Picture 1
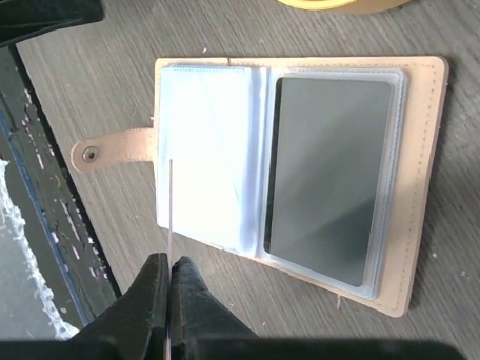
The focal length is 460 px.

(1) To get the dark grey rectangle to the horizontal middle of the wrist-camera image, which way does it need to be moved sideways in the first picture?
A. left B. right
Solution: A
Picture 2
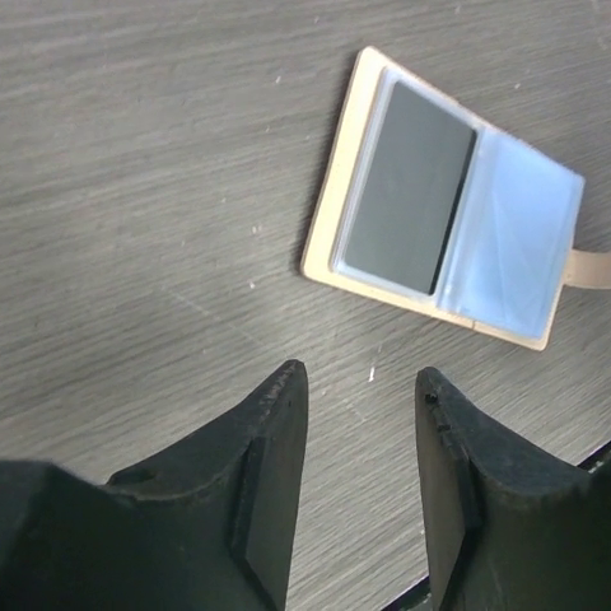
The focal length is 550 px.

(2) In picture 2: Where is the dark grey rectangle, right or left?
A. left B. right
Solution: B
